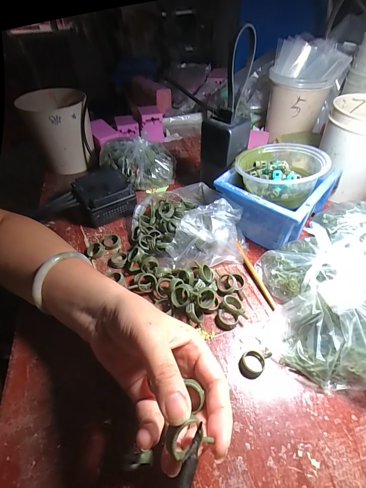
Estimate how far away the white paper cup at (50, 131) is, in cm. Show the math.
Edge pixels: (61, 87), (61, 175)
Real size ≈ 16.1 cm
Size in pixels = 175 - 87 = 88 px
Focal length ≈ 260 px
Distance = focal length * real size / size in pixels = 260 * 16.1 / 88 = 47.6 cm
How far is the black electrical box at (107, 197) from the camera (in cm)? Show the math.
Edge pixels: (80, 209), (131, 186)
Real size ≈ 8.9 cm
Size in pixels = sqrt((131 - 80)^2 + (209 - 186)^2) = 56 px
Distance = focal length * real size / size in pixels = 260 * 8.9 / 56 = 41.3 cm
